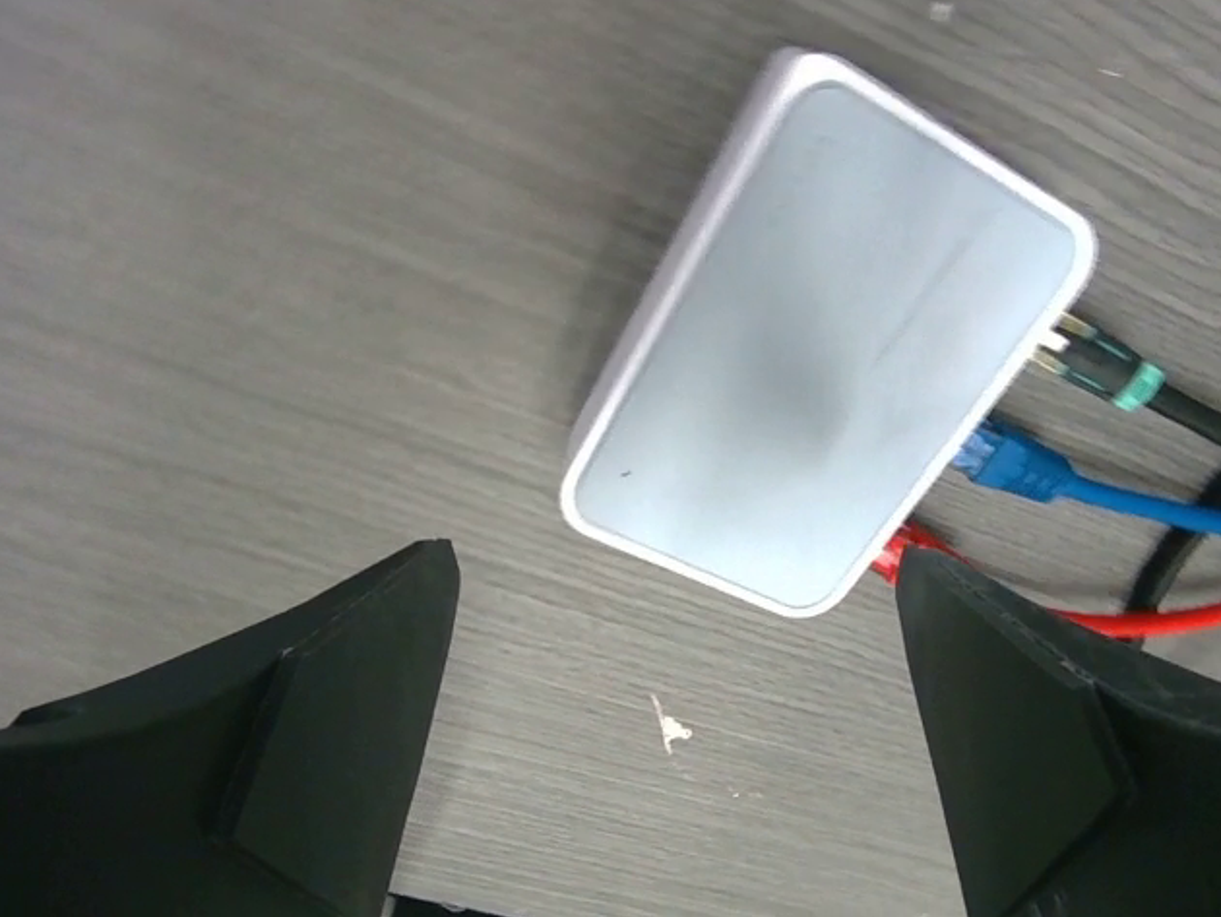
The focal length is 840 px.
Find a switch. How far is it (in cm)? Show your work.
Location: (828, 340)
Endpoints: (707, 585), (948, 131)
Apparent span = sqrt((948 - 707)^2 + (585 - 131)^2) = 514 px
Physical span ≈ 10.3 cm
Distance = focal length * physical span / apparent span = 840 * 10.3 / 514 = 16.8 cm
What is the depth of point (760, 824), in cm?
26.1
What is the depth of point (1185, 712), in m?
0.074
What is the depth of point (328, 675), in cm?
9.8
